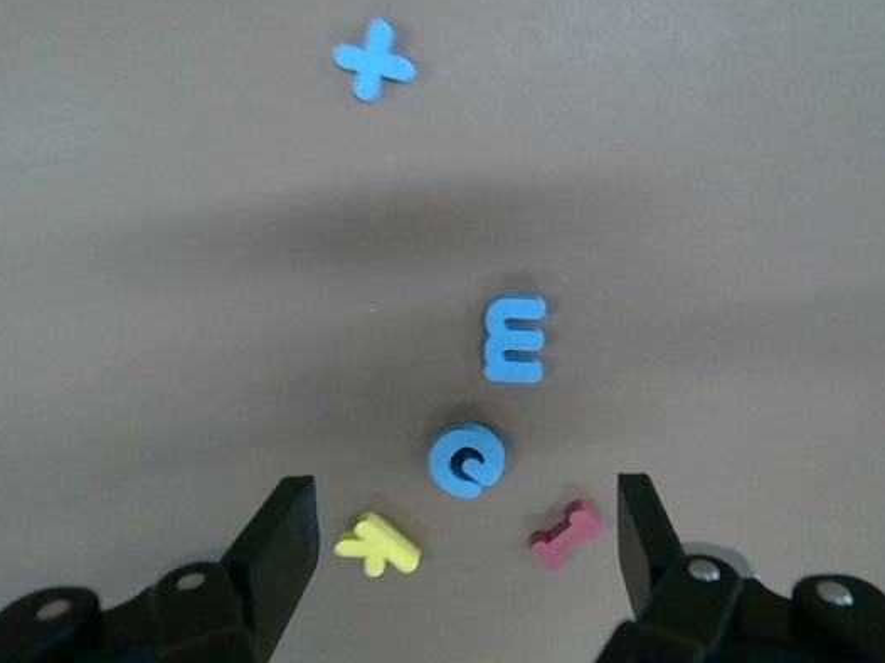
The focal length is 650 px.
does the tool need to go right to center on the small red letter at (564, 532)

Yep

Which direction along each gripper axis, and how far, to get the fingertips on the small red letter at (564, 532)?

1.5 inches to the right, 3.0 inches down, 4.6 inches forward

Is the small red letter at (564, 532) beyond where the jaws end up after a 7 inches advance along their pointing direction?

Nope

